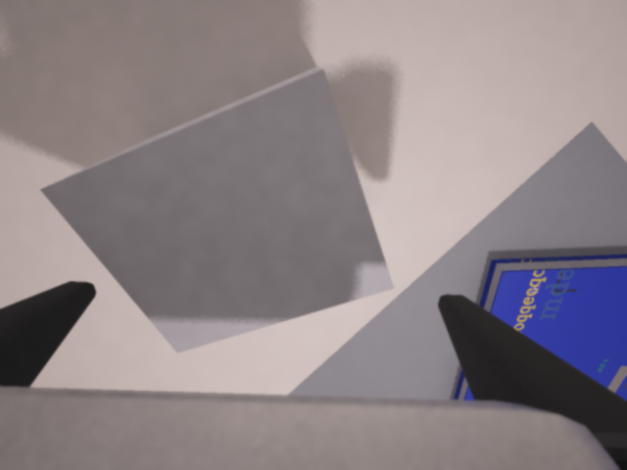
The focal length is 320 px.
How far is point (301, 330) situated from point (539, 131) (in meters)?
0.124

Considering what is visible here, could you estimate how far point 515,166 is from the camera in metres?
0.114

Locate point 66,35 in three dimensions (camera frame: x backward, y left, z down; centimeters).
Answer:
(-9.4, 7.3, -5.9)

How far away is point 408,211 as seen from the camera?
122 mm

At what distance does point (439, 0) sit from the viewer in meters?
0.091

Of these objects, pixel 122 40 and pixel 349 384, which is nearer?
pixel 122 40

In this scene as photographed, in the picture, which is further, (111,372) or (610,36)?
(111,372)

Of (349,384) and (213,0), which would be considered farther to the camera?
(349,384)

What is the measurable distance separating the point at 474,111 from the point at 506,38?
2.1 cm

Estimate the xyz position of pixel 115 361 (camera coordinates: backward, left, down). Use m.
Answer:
(-0.160, 0.100, 0.064)

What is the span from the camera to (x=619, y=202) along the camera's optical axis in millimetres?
121

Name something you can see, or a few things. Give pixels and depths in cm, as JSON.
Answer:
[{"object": "block", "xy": [233, 216], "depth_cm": 7.0}]

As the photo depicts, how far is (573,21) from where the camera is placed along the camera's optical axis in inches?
3.68

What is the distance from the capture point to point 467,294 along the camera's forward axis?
0.465ft

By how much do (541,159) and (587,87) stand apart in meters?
0.024

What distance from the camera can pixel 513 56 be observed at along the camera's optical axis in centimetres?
9.8

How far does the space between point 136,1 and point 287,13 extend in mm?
43

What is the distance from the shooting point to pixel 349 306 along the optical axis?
0.145 meters
